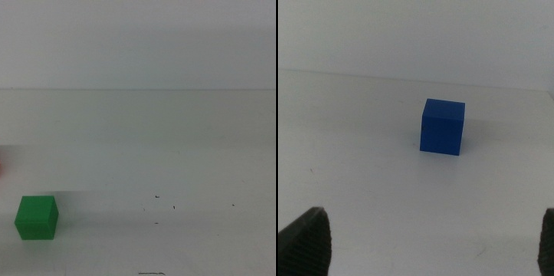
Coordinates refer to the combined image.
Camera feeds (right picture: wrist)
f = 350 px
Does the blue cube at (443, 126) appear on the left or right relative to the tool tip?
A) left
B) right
B

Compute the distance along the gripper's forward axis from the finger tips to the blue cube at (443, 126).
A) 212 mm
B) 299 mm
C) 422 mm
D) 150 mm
B

